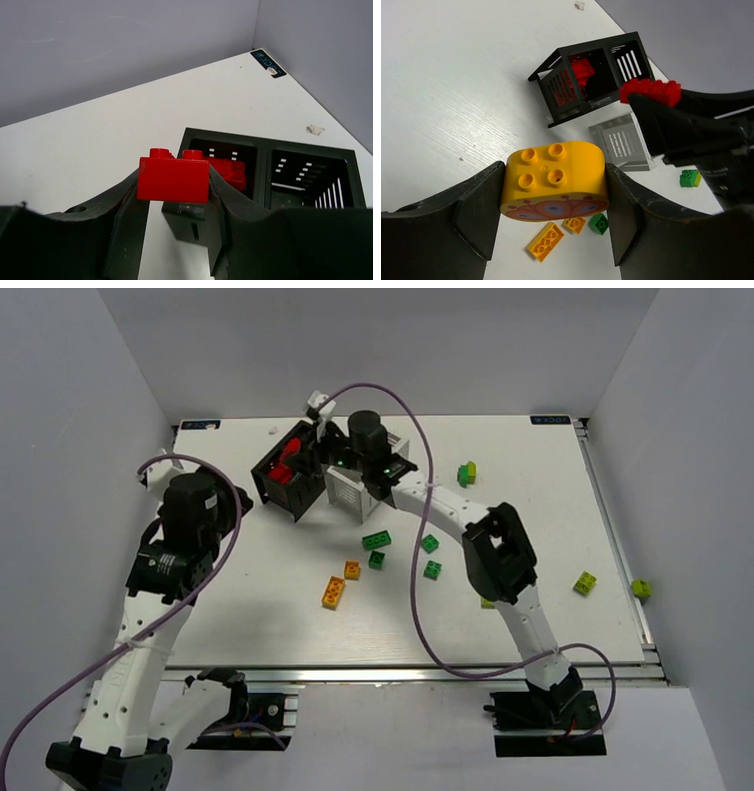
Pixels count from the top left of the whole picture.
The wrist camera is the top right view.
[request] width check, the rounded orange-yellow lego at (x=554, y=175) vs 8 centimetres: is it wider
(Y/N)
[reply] N.
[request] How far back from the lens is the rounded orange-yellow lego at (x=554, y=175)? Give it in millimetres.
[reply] Maybe 118 millimetres.
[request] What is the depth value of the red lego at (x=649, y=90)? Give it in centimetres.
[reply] Somewhere near 26.6 centimetres.
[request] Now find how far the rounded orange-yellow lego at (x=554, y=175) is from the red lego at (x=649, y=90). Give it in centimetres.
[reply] 19.7 centimetres or so.
